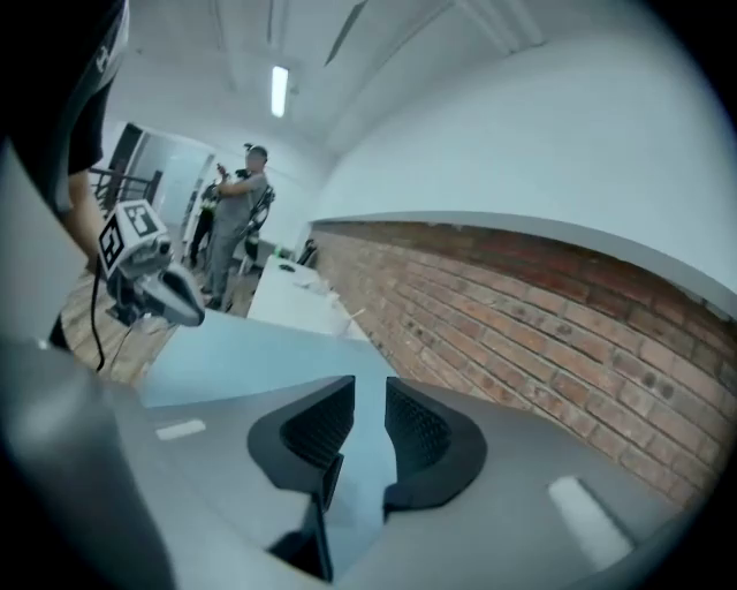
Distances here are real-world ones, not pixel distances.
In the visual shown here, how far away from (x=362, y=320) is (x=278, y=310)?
0.47 m

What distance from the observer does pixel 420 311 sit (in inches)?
27.53

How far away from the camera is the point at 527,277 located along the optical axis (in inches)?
15.87

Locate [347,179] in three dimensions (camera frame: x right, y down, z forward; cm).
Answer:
(-29.6, -138.0, 185.9)

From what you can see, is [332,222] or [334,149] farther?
[334,149]

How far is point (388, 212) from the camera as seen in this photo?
888mm

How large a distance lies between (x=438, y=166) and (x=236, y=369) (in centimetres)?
102.0

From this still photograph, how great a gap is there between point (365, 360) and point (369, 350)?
0.10m

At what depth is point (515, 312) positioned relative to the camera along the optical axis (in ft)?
1.35

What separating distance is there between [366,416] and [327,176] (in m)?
4.05

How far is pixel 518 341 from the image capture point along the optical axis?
15.13 inches

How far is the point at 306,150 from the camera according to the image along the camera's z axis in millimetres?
2839

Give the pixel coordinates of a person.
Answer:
(242, 219)

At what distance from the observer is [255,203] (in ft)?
4.62

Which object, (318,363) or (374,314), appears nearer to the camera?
(318,363)

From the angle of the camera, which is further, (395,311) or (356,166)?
(356,166)

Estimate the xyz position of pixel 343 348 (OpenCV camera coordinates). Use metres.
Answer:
(-0.119, 0.230, 0.710)

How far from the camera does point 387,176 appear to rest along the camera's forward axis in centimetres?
101.5
